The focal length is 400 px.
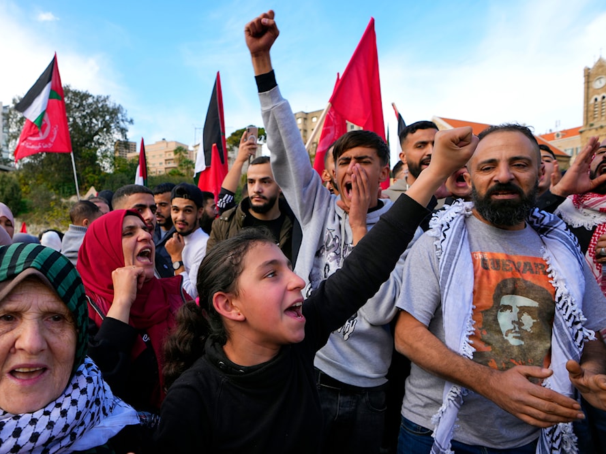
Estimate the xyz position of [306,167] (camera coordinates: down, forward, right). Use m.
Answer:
(-0.36, 2.42, 0.02)

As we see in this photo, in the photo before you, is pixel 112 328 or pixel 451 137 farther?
pixel 112 328

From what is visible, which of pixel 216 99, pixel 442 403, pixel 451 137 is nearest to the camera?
pixel 451 137

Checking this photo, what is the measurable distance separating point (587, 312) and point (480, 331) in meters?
0.57

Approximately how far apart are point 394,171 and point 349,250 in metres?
4.44

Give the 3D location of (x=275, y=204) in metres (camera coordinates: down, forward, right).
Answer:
(-0.21, 3.61, -0.25)

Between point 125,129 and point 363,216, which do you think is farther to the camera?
point 125,129

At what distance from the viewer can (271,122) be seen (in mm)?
2282

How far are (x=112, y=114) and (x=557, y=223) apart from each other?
42925 mm

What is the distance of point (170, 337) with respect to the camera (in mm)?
1668

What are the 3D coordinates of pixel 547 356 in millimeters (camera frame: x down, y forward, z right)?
(595, 1807, 1126)

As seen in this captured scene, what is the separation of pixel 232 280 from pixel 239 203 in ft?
7.38

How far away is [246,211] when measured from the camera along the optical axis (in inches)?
144

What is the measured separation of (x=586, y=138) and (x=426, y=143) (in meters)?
64.1

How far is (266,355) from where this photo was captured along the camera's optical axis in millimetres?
1559

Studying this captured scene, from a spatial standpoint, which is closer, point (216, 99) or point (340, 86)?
point (340, 86)

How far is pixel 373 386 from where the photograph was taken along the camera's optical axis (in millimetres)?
2114

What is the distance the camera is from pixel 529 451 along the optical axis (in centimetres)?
180

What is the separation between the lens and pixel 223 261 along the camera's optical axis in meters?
1.62

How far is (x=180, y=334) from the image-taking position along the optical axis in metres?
1.63

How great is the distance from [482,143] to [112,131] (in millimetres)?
42874

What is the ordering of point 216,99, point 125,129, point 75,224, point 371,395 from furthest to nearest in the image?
1. point 125,129
2. point 216,99
3. point 75,224
4. point 371,395

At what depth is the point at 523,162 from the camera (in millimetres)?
1993
